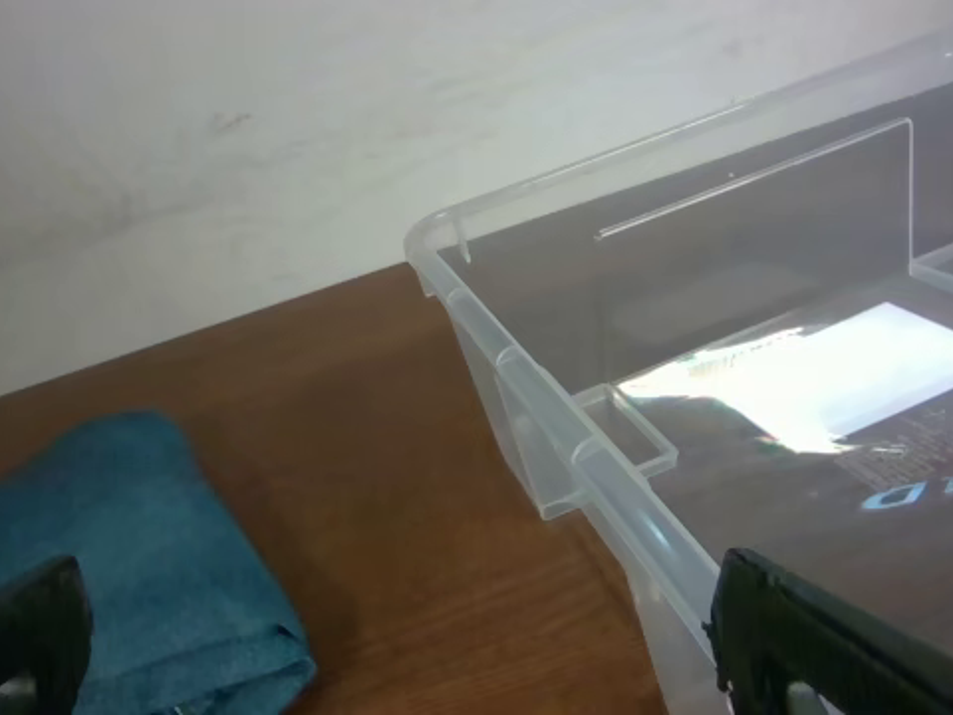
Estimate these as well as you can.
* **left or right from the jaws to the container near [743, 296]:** Right.
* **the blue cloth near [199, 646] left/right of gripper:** Left.
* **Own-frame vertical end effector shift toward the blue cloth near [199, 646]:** Down.
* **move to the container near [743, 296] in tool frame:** 19.3 cm to the right, 5.8 cm down, 27.7 cm forward.
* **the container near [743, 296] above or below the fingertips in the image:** Above.
